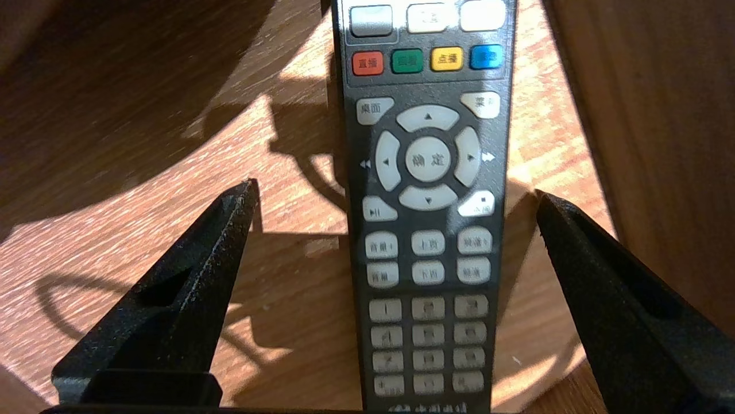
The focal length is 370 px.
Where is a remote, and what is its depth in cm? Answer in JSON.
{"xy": [425, 50], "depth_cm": 9.7}
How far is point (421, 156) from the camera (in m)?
0.105
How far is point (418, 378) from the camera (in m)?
0.128
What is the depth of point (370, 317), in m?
0.121
